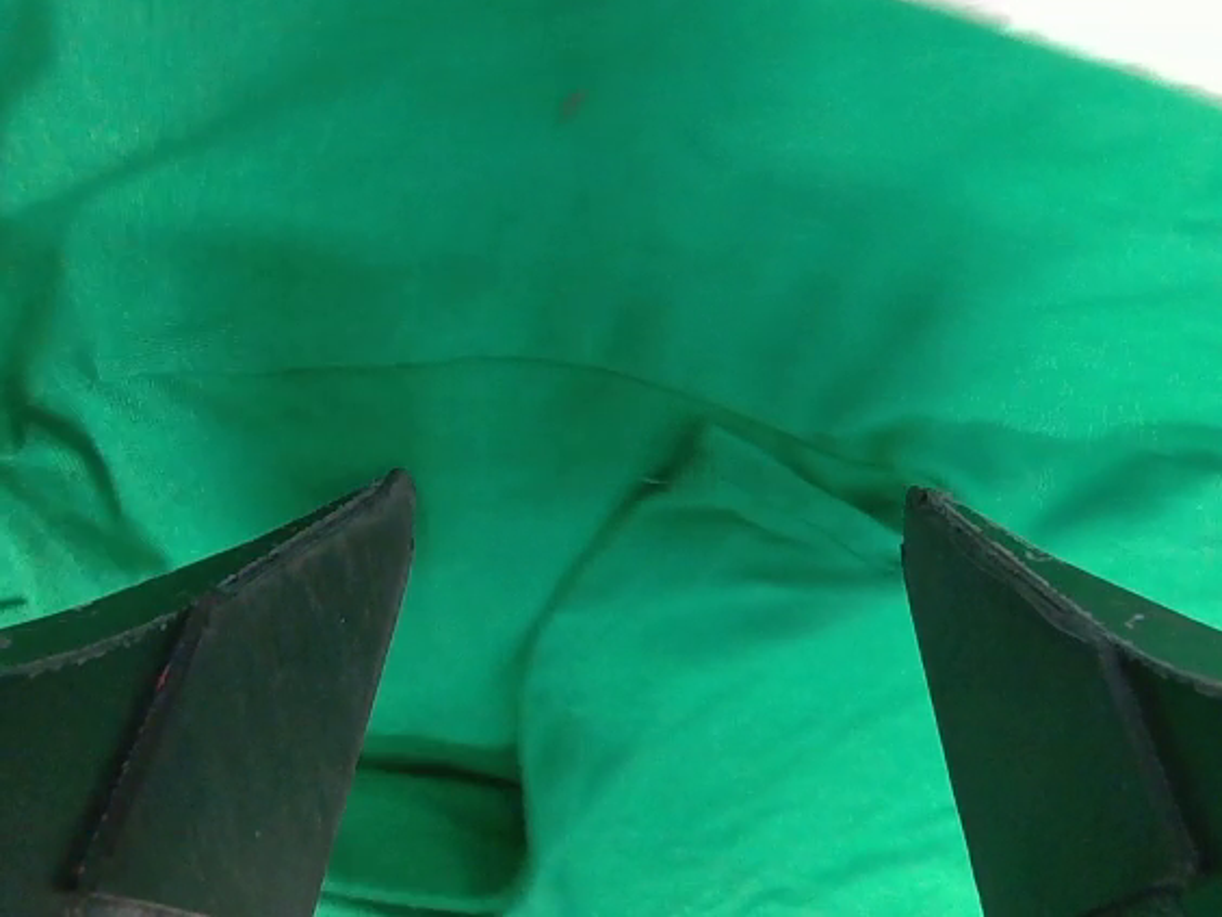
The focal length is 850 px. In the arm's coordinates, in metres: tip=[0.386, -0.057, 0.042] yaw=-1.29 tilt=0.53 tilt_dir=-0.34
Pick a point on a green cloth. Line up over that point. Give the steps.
Green cloth: at (599, 222)
Spot straight below the gripper: (618, 430)
Error right in the picture ~ -0.002 m
Error up in the picture ~ 0.043 m
Picture right, in the arm's axes = (cos(yaw), sin(yaw)) = (cos(-1.29), sin(-1.29)) = (0.277, -0.961)
Picture up, in the arm's axes = (-sin(yaw), cos(yaw)) = (0.961, 0.277)
Move = error right * picture right + error up * picture up = -0.002 * (0.277, -0.961) + 0.043 * (0.961, 0.277) = (0.041, 0.014) m
Goal = tip + move = (0.386, -0.057) + (0.041, 0.014) = (0.427, -0.043) m
Length of the move = sqrt(0.041**2 + 0.014**2) = 0.043 m
Lined up before moving (within 0.02 m)? 0.043 >= 0.02, so no
